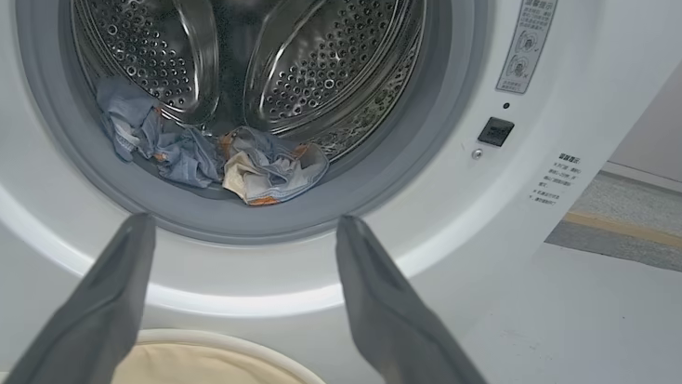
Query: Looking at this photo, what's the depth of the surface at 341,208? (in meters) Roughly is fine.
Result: 0.41 m
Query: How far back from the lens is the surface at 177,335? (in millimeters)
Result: 434 mm
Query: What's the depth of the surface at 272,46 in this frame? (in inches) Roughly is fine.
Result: 26 in
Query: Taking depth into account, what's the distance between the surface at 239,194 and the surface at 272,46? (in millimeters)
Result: 300 mm
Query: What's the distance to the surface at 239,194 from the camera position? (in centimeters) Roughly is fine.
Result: 44 cm
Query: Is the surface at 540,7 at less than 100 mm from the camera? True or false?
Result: false
